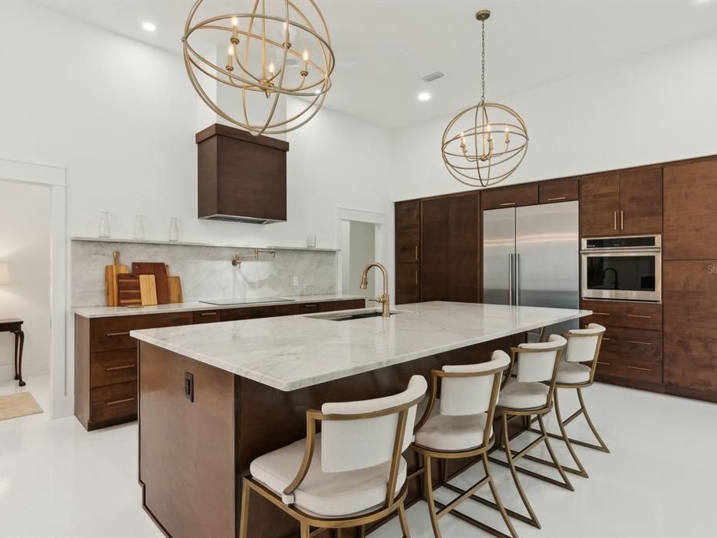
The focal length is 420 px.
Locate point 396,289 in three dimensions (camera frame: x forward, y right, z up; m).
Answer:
(6.67, 0.59, -0.33)

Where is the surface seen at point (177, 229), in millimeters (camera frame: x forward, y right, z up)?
(4166, -1814, 389)

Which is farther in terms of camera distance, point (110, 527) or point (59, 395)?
point (59, 395)

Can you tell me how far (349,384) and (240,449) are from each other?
552mm

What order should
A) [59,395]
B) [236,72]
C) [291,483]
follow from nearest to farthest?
[291,483]
[59,395]
[236,72]

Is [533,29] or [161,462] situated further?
[533,29]

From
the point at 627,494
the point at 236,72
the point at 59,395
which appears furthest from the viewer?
the point at 236,72

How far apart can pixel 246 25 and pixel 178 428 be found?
11.1 feet

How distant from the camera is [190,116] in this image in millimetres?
4320

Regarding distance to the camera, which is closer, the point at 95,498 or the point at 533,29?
the point at 95,498

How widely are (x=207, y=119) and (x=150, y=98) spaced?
0.55 metres

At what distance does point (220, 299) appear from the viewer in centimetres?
450

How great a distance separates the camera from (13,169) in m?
3.27

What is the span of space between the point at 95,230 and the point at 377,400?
11.4ft

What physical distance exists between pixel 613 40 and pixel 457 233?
263 centimetres

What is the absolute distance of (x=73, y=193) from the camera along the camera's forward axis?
358 centimetres

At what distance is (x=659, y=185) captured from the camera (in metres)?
4.15

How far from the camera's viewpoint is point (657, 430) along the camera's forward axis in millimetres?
3261

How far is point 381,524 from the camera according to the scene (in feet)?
6.61

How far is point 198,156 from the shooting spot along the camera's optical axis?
4.38 m

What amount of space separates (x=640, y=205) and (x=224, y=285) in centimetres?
438

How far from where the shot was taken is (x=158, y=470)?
2004mm

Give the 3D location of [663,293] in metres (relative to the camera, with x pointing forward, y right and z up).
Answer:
(4.13, 2.95, -0.24)
